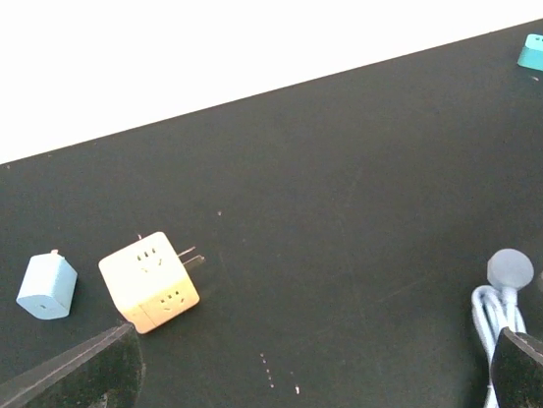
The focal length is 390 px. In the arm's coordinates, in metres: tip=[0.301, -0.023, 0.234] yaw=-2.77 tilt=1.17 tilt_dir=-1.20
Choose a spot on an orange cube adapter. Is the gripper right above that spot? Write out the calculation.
Orange cube adapter: pixel (149, 280)
Where the gripper would land: below the picture
Offset right in the picture ≈ -0.137 m
Offset up in the picture ≈ 0.125 m
Picture right, in the arm's axes = (cos(yaw), sin(yaw)) = (cos(-2.77), sin(-2.77)) = (-0.932, -0.363)
Picture up, in the arm's axes = (-sin(yaw), cos(yaw)) = (0.363, -0.932)
Move = offset right × picture right + offset up × picture up = -0.137 × (-0.932, -0.363) + 0.125 × (0.363, -0.932) = (0.173, -0.067) m
Target = tip + move = (0.301, -0.023) + (0.173, -0.067) = (0.474, -0.090) m
Length of the move = √(0.173² + (-0.067)²) = 0.186 m
Lined up (within 0.02 m)? 0.186 ≥ 0.02, so no
